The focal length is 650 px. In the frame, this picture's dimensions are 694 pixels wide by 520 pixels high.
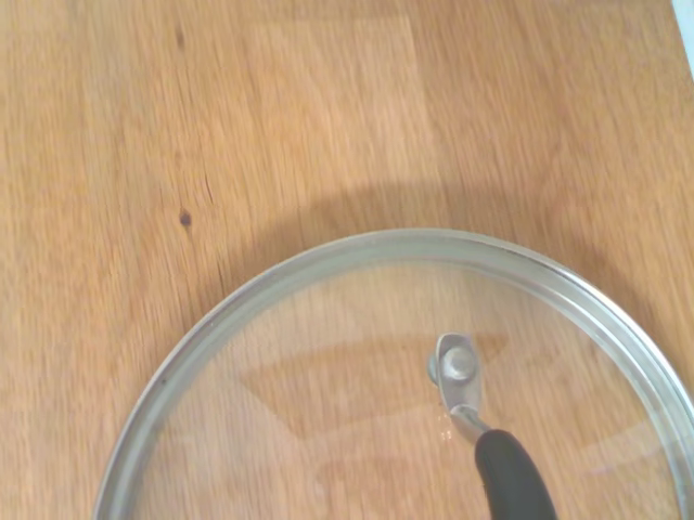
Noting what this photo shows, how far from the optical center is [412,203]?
0.213 meters

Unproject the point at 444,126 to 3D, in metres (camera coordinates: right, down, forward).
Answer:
(0.030, -0.047, 0.221)

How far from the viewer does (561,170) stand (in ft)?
0.744

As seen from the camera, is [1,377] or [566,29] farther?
[566,29]

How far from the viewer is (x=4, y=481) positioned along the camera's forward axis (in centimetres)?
17.2

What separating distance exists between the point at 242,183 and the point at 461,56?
0.297 ft

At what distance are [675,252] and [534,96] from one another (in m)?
0.074

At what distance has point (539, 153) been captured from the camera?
227 mm

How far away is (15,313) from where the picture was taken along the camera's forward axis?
7.15 inches

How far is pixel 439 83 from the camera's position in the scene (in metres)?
0.225

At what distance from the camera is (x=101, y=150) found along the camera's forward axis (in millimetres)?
196

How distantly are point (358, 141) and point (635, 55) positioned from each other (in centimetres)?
11.5

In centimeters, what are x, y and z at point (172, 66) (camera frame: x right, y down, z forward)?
(-5.8, -6.2, 20.7)

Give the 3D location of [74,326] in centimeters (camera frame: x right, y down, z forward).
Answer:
(-7.9, 1.8, 18.4)

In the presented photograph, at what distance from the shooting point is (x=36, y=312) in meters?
0.183

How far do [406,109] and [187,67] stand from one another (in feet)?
0.237

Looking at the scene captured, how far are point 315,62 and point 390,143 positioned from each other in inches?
1.46

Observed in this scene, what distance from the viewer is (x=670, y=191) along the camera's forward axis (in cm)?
23.5

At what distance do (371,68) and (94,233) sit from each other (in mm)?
104
